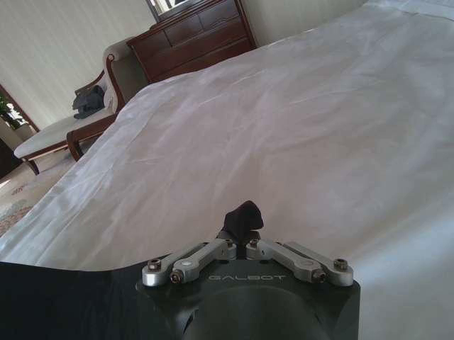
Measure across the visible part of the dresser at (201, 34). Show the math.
True size ≈ 112.2 cm
Opposite edges: (138, 59), (245, 17)
Apparent size = √((245 − 138)² + (59 − 17)²) = 115 px
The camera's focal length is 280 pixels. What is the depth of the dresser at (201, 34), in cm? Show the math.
Depth = focal length × true size ÷ apparent size = 280 × 112.2 ÷ 115 = 273.2 cm
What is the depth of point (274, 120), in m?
0.55
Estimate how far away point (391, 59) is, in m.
0.58
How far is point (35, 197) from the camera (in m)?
2.79
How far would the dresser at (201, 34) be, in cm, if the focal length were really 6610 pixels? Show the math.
Depth = focal length × true size ÷ apparent size = 6610 × 112.2 ÷ 115 = 6449.1 cm
